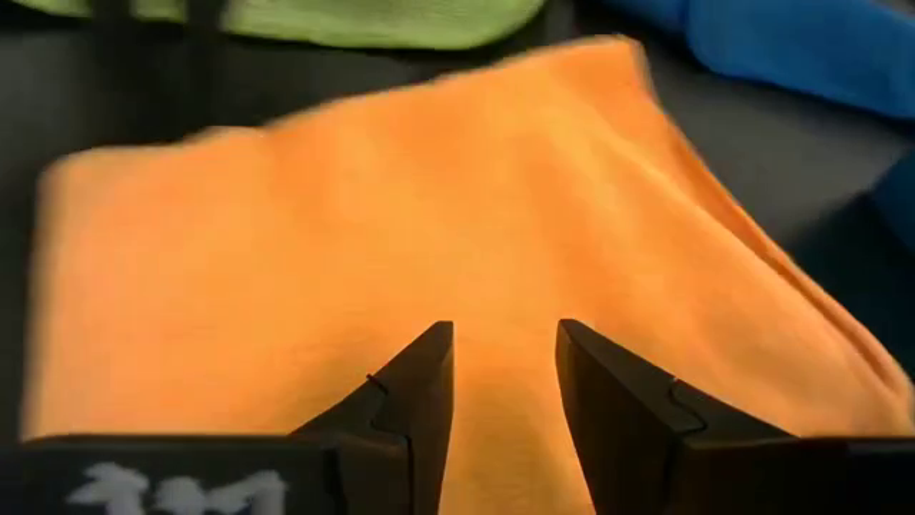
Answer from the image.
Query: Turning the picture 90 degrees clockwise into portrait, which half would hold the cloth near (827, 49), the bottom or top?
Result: Bottom.
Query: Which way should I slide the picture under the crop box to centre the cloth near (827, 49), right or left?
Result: Left.
